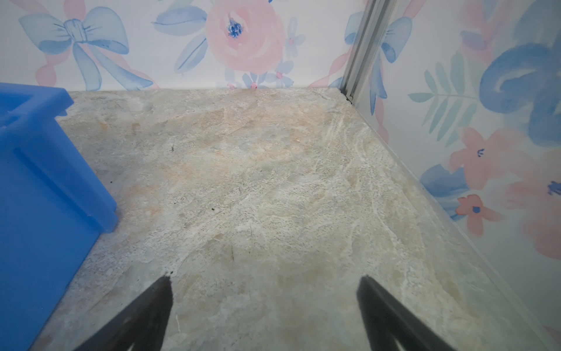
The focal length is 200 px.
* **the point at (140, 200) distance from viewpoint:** 0.211 meters
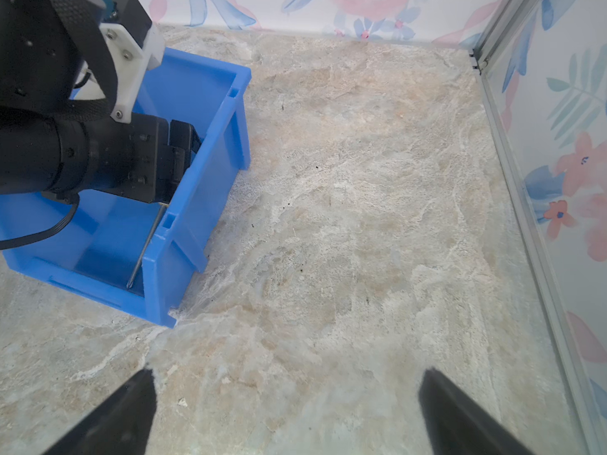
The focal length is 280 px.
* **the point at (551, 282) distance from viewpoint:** 0.384 meters
